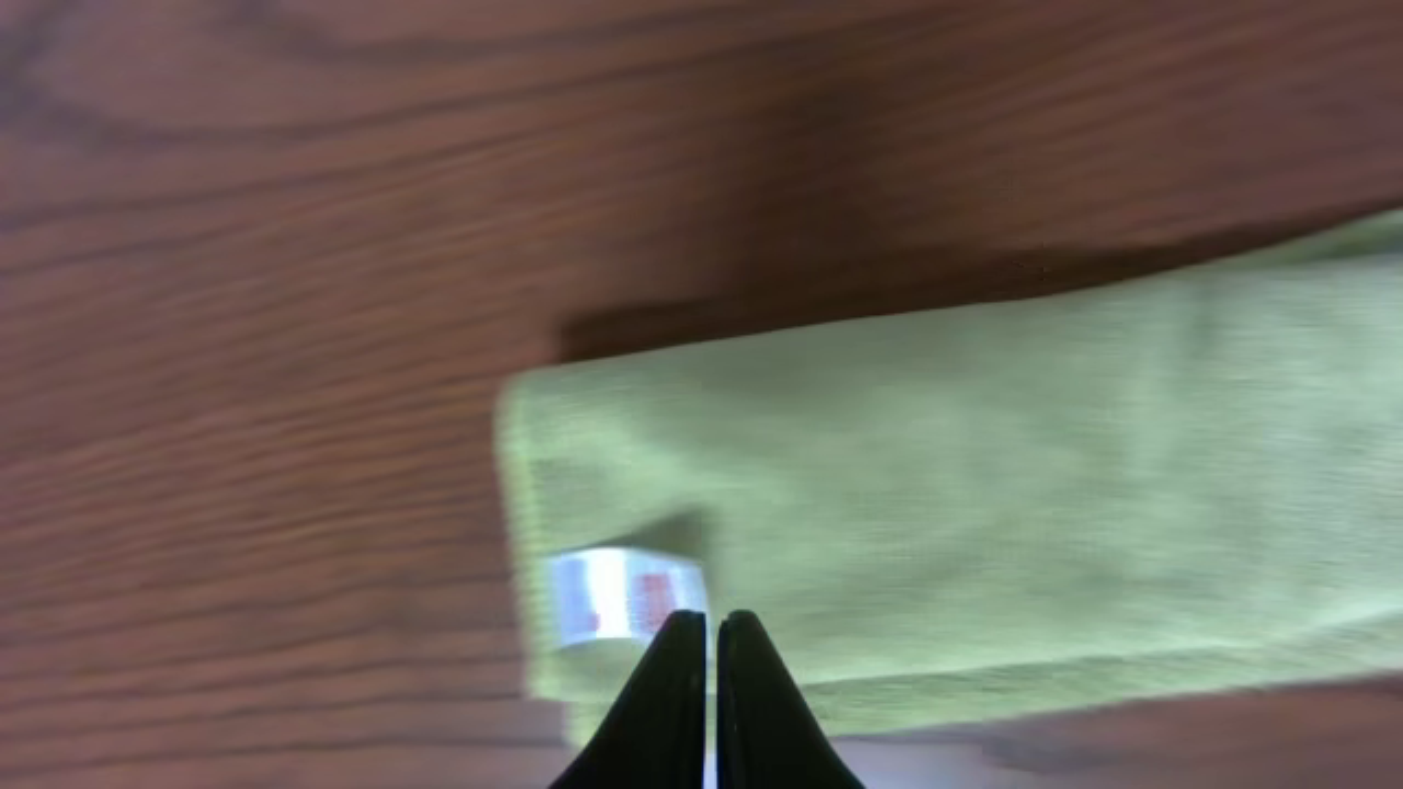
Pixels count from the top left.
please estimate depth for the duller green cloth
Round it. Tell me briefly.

About 15 centimetres from the camera.

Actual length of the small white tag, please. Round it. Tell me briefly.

3 centimetres, roughly.

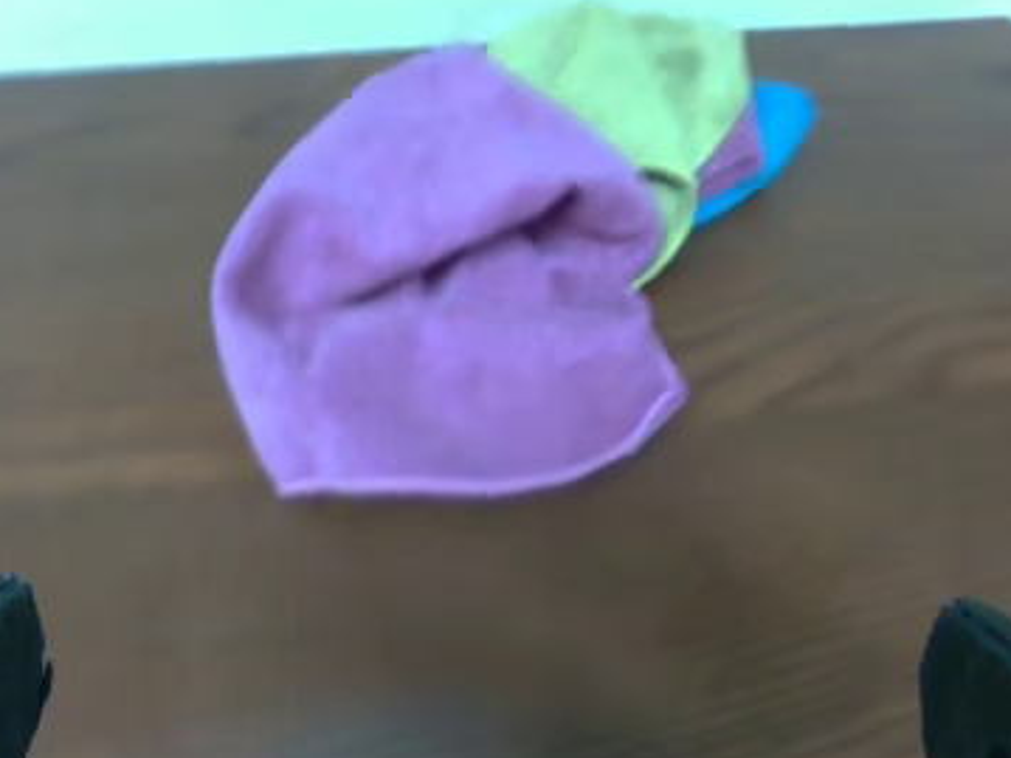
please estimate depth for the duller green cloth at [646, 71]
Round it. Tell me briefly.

About 42 centimetres from the camera.

